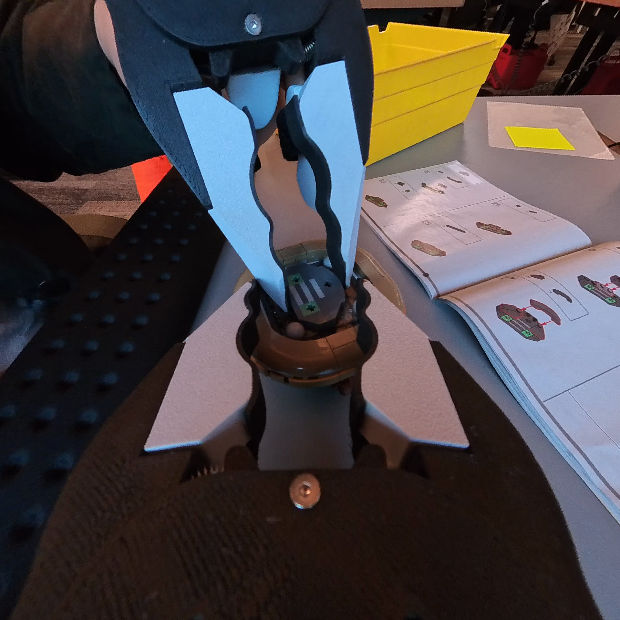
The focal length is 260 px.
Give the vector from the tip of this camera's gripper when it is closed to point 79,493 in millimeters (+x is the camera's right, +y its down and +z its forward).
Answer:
(-46, 51, -100)

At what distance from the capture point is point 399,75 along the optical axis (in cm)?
27.9

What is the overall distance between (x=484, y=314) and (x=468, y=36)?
46.0cm

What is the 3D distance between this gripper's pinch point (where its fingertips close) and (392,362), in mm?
80

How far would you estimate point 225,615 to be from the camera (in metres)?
0.037

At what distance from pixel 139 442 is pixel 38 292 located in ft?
0.734

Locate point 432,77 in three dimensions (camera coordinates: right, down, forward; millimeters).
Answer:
(148, -281, 314)

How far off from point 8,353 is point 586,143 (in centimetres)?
71.8

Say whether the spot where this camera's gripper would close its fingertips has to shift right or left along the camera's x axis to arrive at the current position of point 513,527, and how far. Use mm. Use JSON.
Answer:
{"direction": "right", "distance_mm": 39}

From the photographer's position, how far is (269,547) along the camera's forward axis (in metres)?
0.043

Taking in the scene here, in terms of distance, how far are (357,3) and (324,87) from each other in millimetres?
32

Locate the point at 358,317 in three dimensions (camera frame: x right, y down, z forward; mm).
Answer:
(27, 4, 144)

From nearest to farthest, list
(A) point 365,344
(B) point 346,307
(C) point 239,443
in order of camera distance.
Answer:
(C) point 239,443
(A) point 365,344
(B) point 346,307

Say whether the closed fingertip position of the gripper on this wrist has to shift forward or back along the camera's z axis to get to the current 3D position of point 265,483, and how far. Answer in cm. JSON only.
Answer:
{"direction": "back", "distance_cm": 10.2}

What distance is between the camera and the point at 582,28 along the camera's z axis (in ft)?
11.436

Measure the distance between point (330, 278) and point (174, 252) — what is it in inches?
5.86

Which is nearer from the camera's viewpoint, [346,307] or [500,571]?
[500,571]

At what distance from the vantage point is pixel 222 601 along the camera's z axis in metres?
0.038

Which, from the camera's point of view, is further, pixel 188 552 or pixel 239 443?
pixel 239 443

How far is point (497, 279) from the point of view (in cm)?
21.2

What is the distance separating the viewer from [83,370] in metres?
0.159

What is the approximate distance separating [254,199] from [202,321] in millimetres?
122

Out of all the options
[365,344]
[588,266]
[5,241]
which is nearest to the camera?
[365,344]

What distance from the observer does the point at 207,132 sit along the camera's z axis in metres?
0.101

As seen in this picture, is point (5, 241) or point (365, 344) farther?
point (5, 241)

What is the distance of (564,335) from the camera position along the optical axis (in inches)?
6.99

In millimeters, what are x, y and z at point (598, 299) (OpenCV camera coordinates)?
(212, -8, 191)
